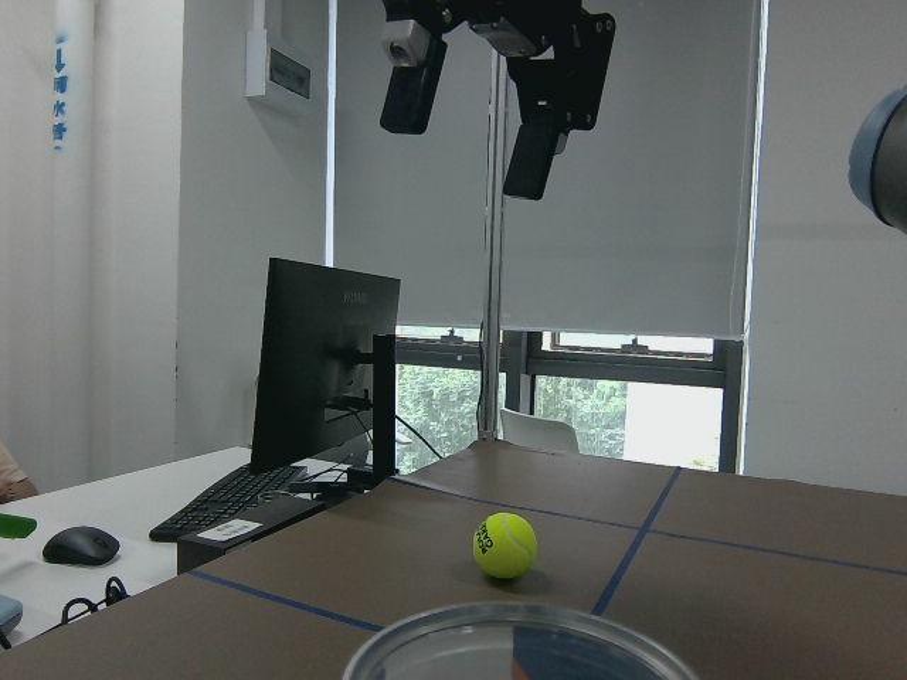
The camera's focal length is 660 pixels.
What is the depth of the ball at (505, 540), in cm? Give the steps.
Real size ≈ 6.6 cm
Endpoints: (505, 513), (505, 578)
Size in pixels = 578 - 513 = 65 px
Depth = focal length × real size / size in pixels = 660 × 6.6 / 65 = 67.0 cm
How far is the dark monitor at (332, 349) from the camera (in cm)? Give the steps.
Real size ≈ 31.0 cm
Endpoints: (323, 452), (340, 270)
Size in pixels = √((340 - 323)² + (452 - 270)²) = 183 px
Depth = focal length × real size / size in pixels = 660 × 31.0 / 183 = 111.8 cm
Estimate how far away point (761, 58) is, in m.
2.199
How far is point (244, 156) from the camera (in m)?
2.399
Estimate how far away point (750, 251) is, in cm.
223.0
